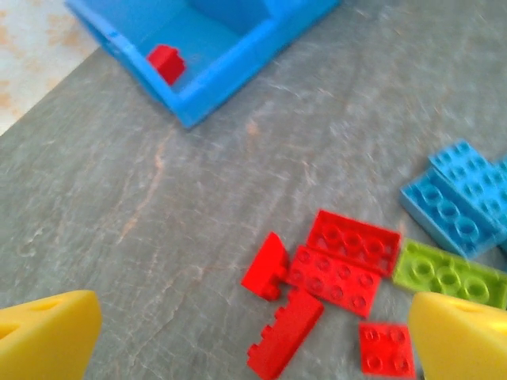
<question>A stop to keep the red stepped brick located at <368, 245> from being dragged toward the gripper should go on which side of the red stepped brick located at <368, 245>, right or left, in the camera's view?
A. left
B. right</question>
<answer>A</answer>
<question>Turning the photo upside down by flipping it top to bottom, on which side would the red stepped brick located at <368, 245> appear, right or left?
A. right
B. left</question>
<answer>A</answer>
